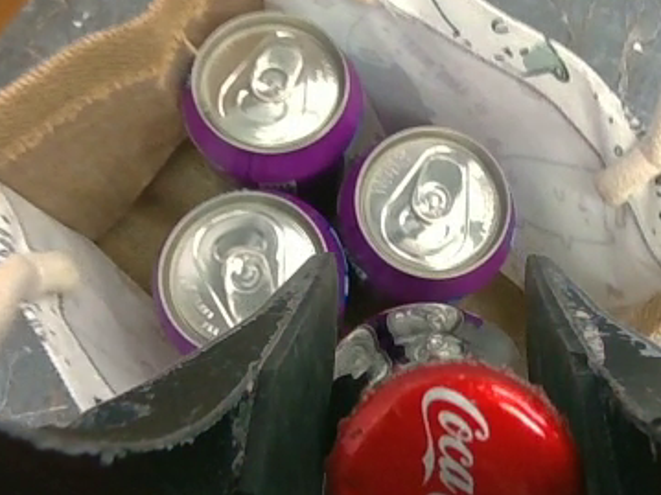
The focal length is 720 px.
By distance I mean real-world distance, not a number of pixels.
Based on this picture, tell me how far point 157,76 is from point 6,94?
4.9 cm

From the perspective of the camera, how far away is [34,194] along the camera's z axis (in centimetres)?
25.7

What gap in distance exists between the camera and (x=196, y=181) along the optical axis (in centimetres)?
34.5

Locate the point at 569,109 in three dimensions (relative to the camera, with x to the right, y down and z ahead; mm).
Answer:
(77, -44, 220)

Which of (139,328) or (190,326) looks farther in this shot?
(139,328)

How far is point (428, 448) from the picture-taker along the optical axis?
0.09 meters

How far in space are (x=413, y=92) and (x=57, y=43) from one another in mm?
201

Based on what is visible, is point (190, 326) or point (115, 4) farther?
point (115, 4)

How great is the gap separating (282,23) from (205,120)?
0.05m

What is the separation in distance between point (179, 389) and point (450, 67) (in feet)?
0.63

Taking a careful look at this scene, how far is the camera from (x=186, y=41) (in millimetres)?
248

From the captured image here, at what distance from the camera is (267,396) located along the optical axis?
3.36 inches

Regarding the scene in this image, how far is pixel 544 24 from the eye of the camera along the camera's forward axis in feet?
1.26

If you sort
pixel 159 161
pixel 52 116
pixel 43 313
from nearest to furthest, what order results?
pixel 43 313 < pixel 52 116 < pixel 159 161

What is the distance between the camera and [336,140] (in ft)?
0.84

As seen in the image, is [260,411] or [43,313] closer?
[260,411]

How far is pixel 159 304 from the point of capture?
0.24 metres

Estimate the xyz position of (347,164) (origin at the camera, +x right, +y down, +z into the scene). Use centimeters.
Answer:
(0.7, -3.2, 27.5)

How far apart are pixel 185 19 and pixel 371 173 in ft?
0.26

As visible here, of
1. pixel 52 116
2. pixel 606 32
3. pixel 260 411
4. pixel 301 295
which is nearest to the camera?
pixel 260 411

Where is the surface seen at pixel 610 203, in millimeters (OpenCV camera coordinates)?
(90, -14, 221)

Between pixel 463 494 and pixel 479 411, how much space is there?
0.02m

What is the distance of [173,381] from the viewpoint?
0.287 feet
